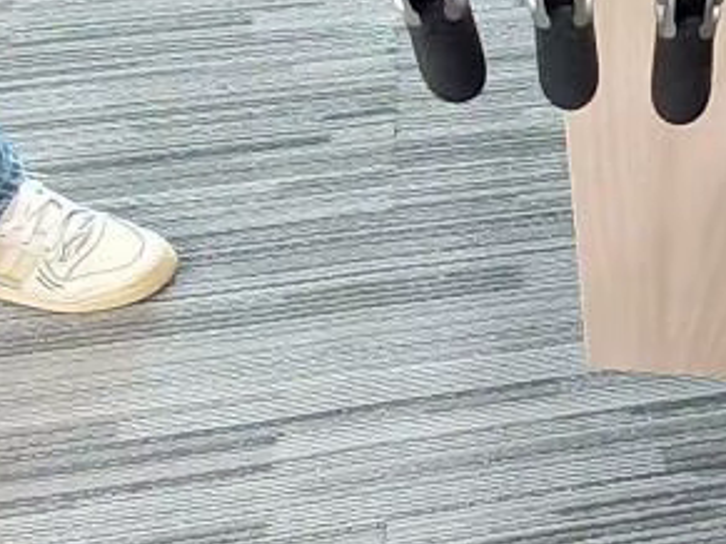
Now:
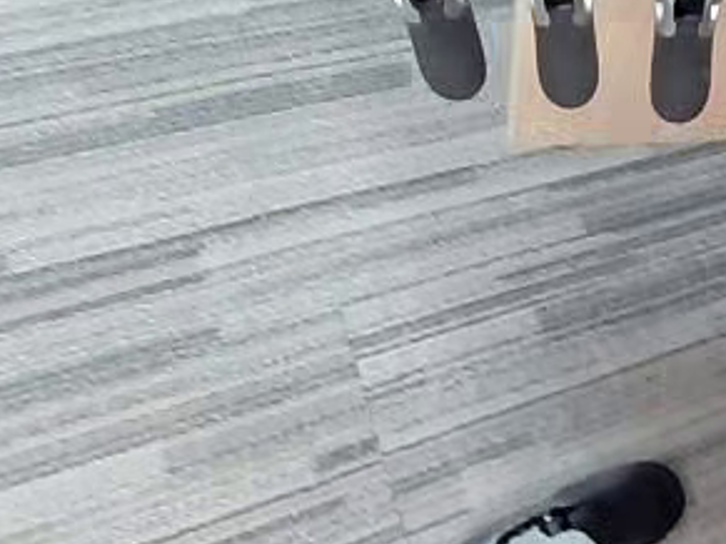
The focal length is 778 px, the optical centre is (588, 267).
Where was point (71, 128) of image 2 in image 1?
[208, 307]
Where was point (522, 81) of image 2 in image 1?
[592, 304]
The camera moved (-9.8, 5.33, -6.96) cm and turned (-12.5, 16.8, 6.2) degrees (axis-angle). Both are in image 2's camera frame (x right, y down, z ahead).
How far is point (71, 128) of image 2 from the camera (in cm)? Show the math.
Match in image 1: (208, 307)
Lens distortion: small
Corrected for the turn = (208, 307) rotated by (12.5, -16.8, -6.2) degrees = (-139, 190)
Disparity in x = -139 − 71 = -210 px
Pixels from centre = -139 − 588 = -727 px
Depth = (focal length × move right − pixels from centre × move ahead) / disparity = (778 × (-9.8) − (-727) × (-6.96)) / (-210) = (-7624.4 − 5059.92) / (-210) = -12684.32 / (-210) = 60.4 cm
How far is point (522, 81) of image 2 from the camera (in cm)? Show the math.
Match in image 1: (592, 304)
Lens distortion: small
Corrected for the turn = (592, 304) rotated by (12.5, -16.8, -6.2) degrees = (350, 142)
Disparity in x = 350 − 522 = -172 px
Pixels from centre = 350 − 588 = -238 px
Depth = (focal length × move right − pixels from centre × move ahead) / disparity = (778 × (-9.8) − (-238) × (-6.96)) / (-172) = (-7624.4 − 1656.48) / (-172) = -9280.88 / (-172) = 54.0 cm
